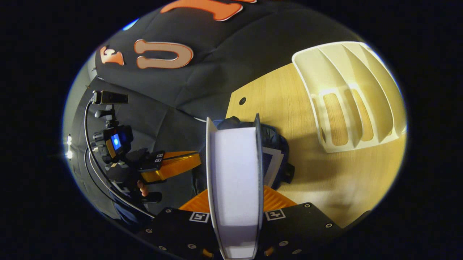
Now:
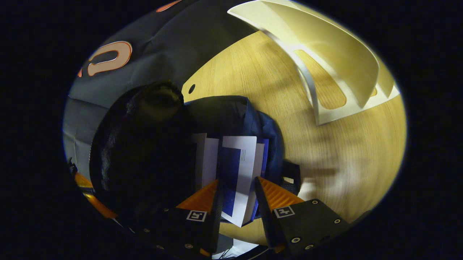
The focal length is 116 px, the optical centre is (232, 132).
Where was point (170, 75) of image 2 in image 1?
[223, 83]
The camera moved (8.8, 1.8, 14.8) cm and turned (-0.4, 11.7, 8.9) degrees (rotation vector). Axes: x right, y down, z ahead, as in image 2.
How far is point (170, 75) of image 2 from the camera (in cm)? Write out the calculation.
Match in image 1: (223, 83)
Lens distortion: too large to triangulate
Depth by eye: about 50.2 cm
